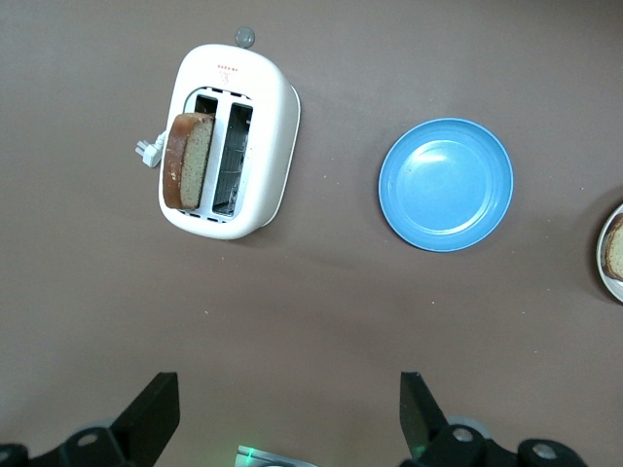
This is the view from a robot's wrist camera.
Query: What is the Euclidean distance from the gripper fingertips to the toaster seen at (232, 83)?
Result: 0.354 m
Query: by how far is the slice seen at (191, 128) above or below the gripper axis in the wrist cam image
Result: up by 0.152 m
Query: Where does the slice seen at (191, 128) sit, left or right, with respect to the gripper?
Result: left
Query: find the forward offset of the slice seen at (191, 128) from the fingertips along the gripper's pointing direction
Result: 0.225 m
